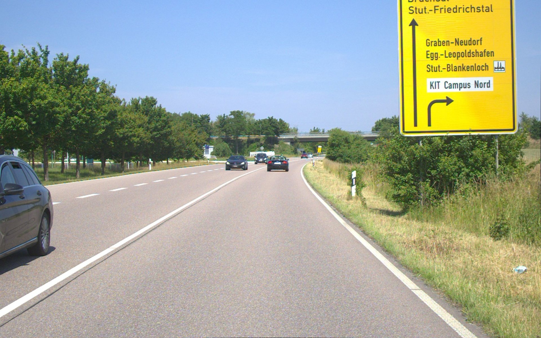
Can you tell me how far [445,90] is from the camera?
2270 cm

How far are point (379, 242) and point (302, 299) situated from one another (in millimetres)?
6762

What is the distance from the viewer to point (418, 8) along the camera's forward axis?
2269 centimetres

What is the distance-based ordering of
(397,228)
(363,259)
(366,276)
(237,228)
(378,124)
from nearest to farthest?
(366,276)
(363,259)
(397,228)
(237,228)
(378,124)

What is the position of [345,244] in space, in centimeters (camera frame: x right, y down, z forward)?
(128, 131, 1613)

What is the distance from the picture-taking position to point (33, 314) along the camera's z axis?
29.3 ft

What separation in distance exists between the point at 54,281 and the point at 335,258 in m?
4.48

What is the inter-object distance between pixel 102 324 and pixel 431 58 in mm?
15695

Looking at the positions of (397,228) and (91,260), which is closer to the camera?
(91,260)

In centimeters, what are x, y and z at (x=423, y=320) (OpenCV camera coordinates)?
(142, 141, 885)

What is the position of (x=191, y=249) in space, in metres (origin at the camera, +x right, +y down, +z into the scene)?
(-1.20, 1.29, 15.05)

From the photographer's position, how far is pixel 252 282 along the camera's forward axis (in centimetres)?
1125

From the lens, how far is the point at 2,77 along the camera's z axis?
5288cm

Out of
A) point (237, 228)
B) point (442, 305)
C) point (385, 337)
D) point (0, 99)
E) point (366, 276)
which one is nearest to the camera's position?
point (385, 337)

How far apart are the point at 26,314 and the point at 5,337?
1113 mm

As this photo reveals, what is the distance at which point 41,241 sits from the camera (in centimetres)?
1334

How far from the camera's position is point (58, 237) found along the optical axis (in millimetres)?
14719

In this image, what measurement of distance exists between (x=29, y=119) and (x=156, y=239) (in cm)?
3868

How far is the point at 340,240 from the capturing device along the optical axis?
16708mm

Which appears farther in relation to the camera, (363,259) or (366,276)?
(363,259)

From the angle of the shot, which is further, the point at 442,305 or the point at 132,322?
the point at 442,305

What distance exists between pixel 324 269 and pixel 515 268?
2.43 meters

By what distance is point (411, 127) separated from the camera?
22.7m
